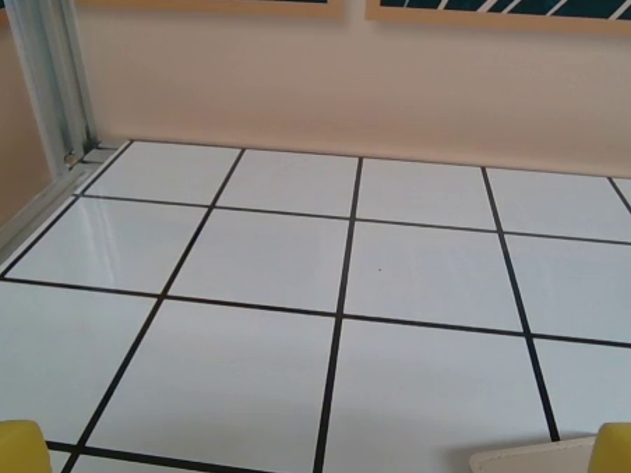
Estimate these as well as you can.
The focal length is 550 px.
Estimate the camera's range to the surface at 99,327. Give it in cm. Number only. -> 28.7
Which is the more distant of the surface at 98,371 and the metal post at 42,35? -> metal post at 42,35
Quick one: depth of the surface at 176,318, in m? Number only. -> 0.293
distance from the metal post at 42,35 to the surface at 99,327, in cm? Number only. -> 28.8
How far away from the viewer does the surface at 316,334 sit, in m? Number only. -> 0.286
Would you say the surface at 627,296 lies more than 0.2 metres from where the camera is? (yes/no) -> yes
